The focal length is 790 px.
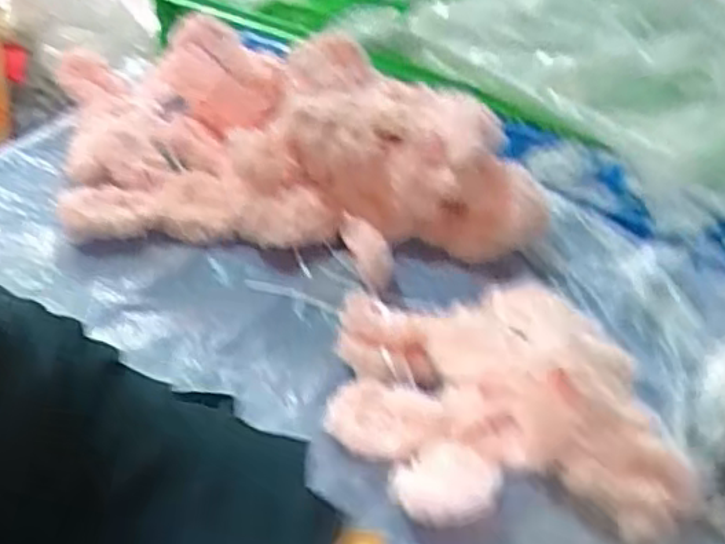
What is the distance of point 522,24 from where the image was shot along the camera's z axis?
3.505 feet

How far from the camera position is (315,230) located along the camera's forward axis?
0.715 metres

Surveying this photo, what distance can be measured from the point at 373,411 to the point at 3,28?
81.3 centimetres

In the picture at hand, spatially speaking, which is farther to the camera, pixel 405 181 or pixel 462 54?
pixel 462 54

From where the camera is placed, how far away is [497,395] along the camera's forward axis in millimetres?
592

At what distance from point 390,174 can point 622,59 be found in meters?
0.470

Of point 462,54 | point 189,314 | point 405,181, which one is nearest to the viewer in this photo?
point 189,314

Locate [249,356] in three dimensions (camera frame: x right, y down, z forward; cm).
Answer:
(-9.3, 6.9, 64.0)

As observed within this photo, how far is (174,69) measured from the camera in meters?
0.808

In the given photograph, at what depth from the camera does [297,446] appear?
348 mm

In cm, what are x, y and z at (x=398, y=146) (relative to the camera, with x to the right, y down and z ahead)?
(3.2, -11.6, 73.9)

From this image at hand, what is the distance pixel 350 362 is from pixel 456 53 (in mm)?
563

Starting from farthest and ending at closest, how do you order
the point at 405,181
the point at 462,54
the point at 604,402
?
the point at 462,54, the point at 405,181, the point at 604,402

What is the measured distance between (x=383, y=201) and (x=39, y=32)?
578 mm

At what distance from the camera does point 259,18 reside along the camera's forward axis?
111.9 centimetres

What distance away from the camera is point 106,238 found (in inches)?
27.52

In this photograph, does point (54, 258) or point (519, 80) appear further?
point (519, 80)

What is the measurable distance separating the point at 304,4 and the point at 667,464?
0.814m

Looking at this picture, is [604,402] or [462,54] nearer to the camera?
[604,402]

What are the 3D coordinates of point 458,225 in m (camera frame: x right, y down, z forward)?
(0.089, -0.044, 0.758)

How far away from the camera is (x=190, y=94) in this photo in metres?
0.802

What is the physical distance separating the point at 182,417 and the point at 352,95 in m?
0.468

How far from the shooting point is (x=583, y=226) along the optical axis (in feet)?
2.780
